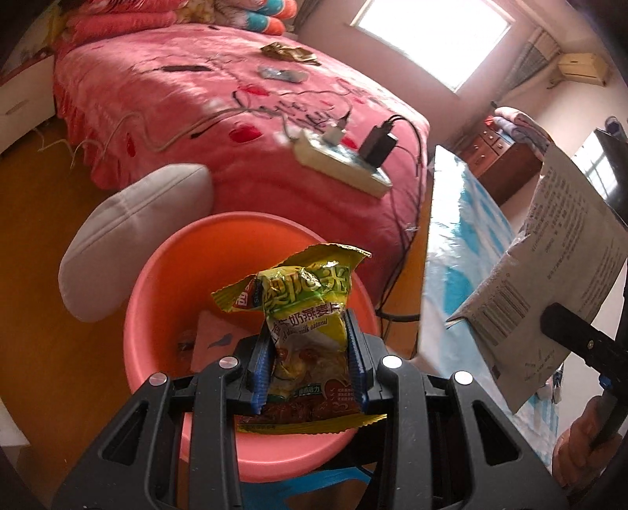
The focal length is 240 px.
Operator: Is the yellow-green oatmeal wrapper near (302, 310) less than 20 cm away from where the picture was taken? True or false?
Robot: true
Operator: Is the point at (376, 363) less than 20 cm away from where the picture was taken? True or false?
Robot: true
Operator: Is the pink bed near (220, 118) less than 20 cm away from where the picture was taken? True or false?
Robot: false
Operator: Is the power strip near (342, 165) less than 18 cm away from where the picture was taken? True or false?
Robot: false
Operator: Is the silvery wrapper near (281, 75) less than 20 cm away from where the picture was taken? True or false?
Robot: false
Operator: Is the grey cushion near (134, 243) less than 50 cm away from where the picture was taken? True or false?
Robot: true
